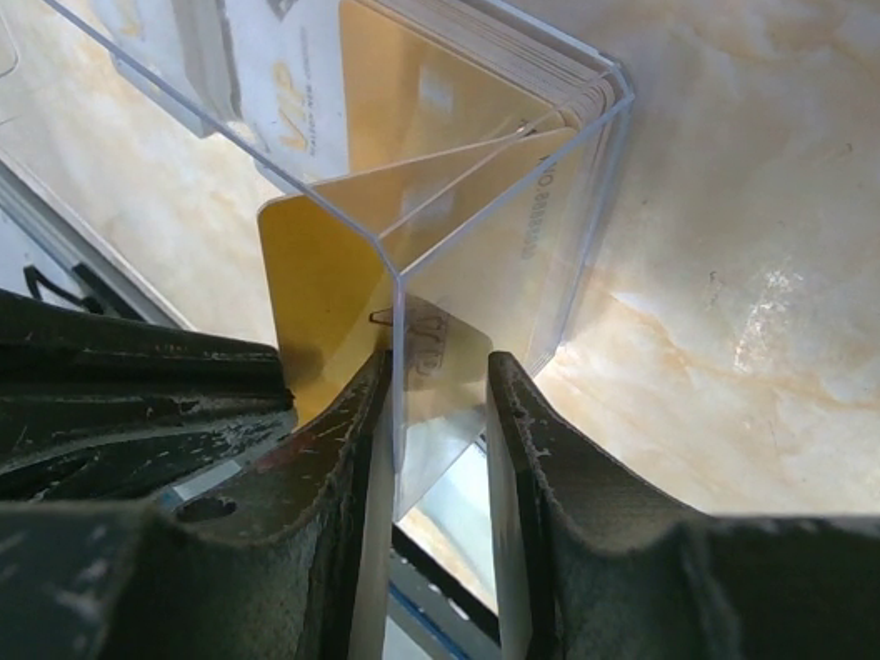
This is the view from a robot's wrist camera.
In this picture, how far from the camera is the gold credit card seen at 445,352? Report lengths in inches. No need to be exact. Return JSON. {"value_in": 5}
